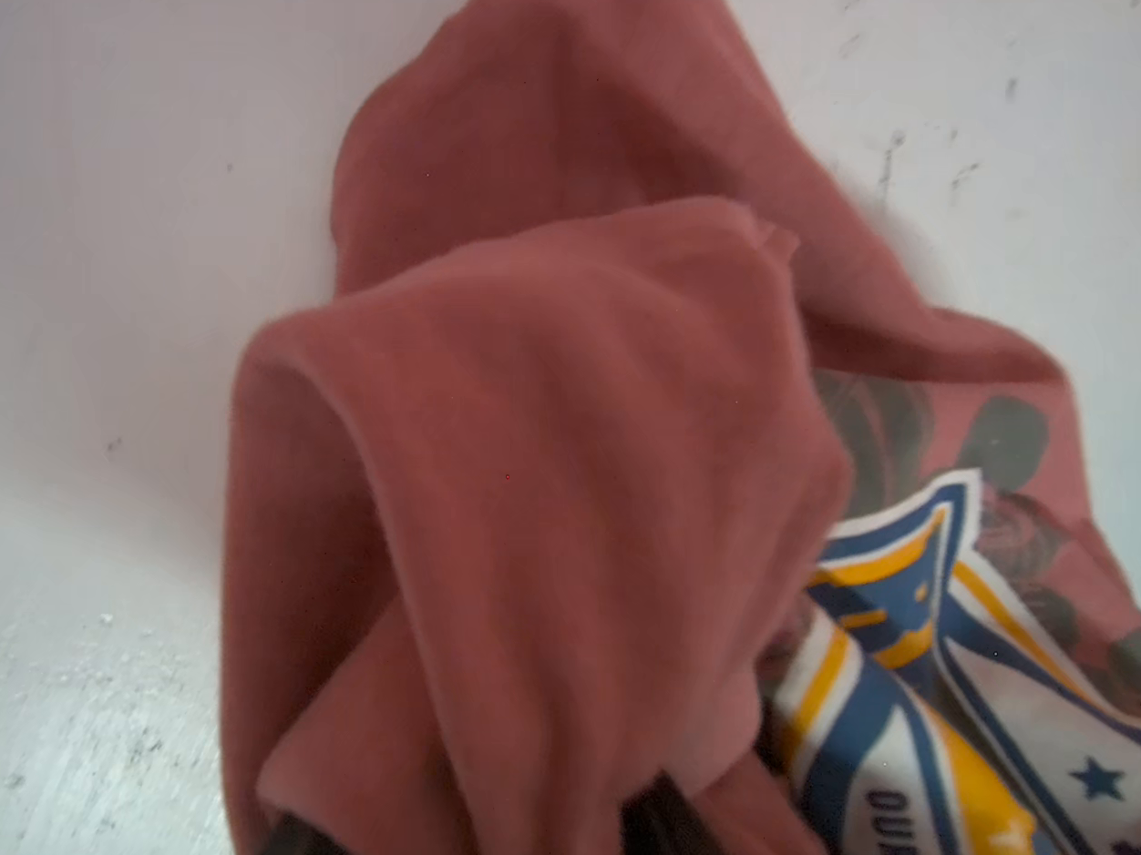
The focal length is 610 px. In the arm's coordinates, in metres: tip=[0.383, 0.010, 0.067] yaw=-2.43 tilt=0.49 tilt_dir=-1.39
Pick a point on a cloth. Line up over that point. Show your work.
Cloth: pixel (945, 839)
Going straight down, the gripper lands at: (414, 669)
Offset right in the picture ≈ 0.074 m
Offset up in the picture ≈ -0.008 m
Picture right, in the arm's axes = (cos(yaw), sin(yaw)) = (cos(-2.43), sin(-2.43)) = (-0.757, -0.653)
Picture up, in the arm's axes = (-sin(yaw), cos(yaw)) = (0.653, -0.757)
Move = offset right * picture right + offset up * picture up = 0.074 * (-0.757, -0.653) + (-0.008) * (0.653, -0.757) = (-0.061, -0.042) m
Target = tip + move = (0.383, 0.010) + (-0.061, -0.042) = (0.322, -0.032) m
Length of the move = sqrt((-0.061)^2 + (-0.042)^2) = 0.074 m
Lined up before moving (within 0.02 m)? 0.074 >= 0.02, so no
